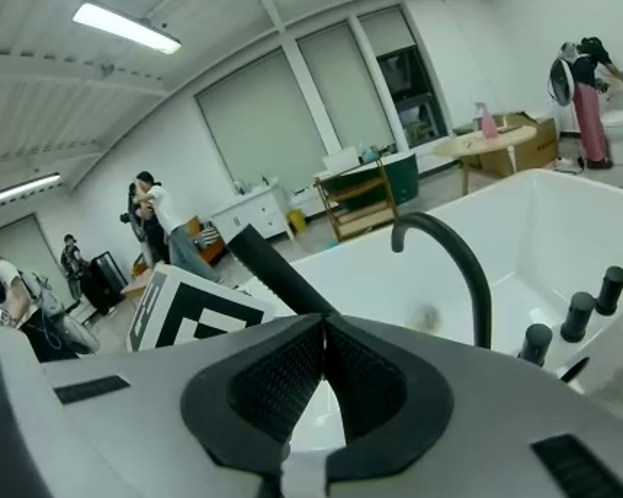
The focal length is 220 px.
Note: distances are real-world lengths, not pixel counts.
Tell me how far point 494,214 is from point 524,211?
0.167 meters

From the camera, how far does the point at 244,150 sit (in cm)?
298.8

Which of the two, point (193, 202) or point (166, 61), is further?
point (193, 202)

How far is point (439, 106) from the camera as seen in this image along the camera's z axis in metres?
2.454

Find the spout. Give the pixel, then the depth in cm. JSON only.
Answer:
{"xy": [455, 249], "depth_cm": 22.6}

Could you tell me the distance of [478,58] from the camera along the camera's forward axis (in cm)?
184.9

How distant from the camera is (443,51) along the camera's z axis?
192.7cm

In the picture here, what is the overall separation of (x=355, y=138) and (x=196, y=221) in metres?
2.788

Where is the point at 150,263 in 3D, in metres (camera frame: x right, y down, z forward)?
(-2.131, 0.260, 2.644)

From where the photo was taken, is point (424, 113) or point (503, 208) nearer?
point (503, 208)

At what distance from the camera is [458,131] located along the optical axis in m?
2.243

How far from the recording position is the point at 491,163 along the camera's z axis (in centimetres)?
188.0

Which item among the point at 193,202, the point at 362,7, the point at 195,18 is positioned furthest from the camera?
the point at 193,202

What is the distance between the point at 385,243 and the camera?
885 mm

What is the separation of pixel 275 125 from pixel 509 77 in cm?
359.6

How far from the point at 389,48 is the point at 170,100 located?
11.163ft

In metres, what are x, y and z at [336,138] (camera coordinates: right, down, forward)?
(0.323, -1.488, 2.720)

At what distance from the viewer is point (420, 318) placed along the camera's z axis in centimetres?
87.1
